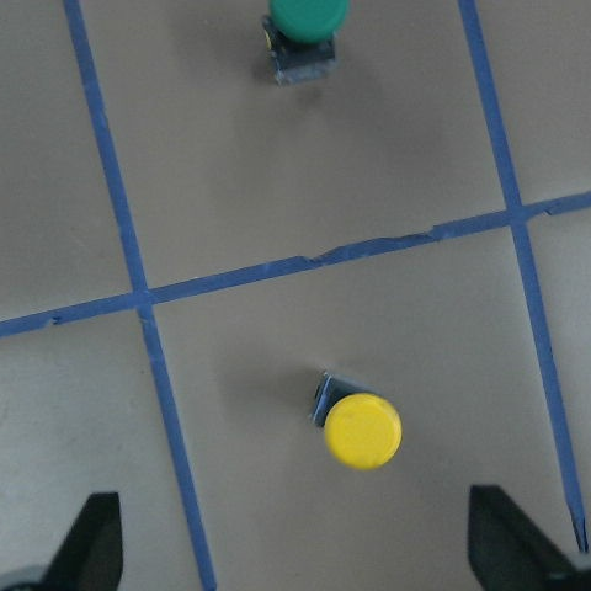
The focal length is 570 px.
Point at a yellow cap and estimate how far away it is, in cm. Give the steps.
Position in the image: (362, 427)
Opposite edges: (324, 431), (400, 431)
Size in pixels = 400 - 324 = 76 px
Physical size ≈ 3.8 cm
Distance = focal length · physical size / size in pixels = 570 · 3.8 / 76 = 28.5 cm
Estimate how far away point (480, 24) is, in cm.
34.8
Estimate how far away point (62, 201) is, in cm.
36.1
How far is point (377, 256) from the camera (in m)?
0.36
